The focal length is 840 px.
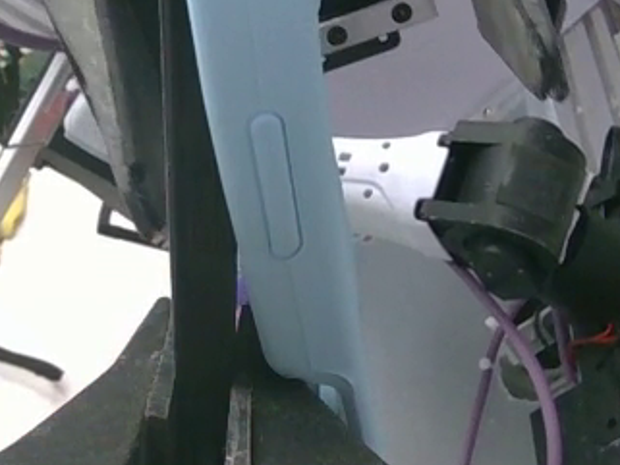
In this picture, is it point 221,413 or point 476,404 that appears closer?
point 221,413

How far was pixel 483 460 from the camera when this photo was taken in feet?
1.86

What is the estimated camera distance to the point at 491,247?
46.3 cm

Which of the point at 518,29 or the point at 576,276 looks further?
the point at 576,276

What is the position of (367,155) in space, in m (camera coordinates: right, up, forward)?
(0.034, 0.047, 0.511)

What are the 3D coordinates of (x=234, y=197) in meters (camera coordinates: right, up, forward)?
(-0.009, 0.004, 0.093)

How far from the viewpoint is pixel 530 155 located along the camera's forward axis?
0.46 m

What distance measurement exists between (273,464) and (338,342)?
0.03m

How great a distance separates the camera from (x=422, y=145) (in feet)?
1.63

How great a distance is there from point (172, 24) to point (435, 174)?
1.315 feet

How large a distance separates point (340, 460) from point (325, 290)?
0.079ft

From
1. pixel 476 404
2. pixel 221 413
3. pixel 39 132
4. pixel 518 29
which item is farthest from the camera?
pixel 39 132

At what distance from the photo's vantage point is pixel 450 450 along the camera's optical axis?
0.60m

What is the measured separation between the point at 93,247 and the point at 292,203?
3111mm

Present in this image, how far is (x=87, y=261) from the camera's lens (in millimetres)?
3050

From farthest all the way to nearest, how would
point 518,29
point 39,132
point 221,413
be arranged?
point 39,132
point 518,29
point 221,413

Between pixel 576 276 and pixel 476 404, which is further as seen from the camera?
pixel 476 404

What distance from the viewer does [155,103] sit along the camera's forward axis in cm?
19.8

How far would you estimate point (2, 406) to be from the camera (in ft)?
8.68

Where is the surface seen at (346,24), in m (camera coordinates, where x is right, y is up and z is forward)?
(0.010, 0.063, 0.252)

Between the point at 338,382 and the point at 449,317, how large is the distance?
0.59 m

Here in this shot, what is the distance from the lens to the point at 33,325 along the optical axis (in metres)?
2.82

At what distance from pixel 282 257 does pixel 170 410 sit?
2.2 cm
